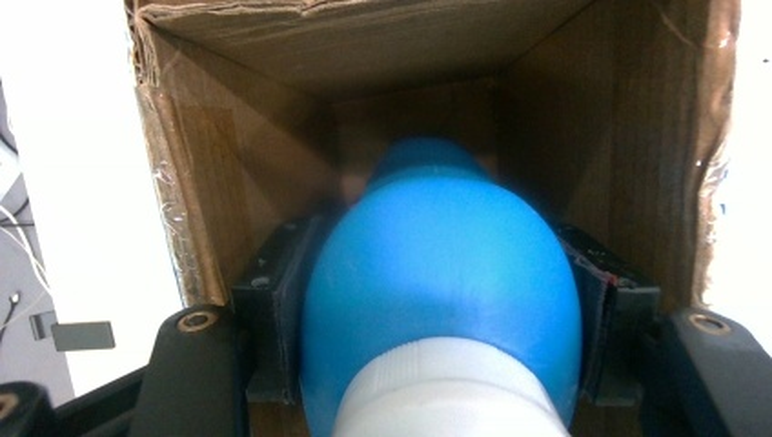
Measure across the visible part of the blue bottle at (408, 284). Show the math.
Physical size: about 5.0 cm
Edge pixels: (309, 290), (572, 276)
Size in pixels = sqrt((572 - 309)^2 + (290 - 276)^2) = 263 px
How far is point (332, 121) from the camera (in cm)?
21.9
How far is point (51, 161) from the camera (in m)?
0.264
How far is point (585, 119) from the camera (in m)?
0.093
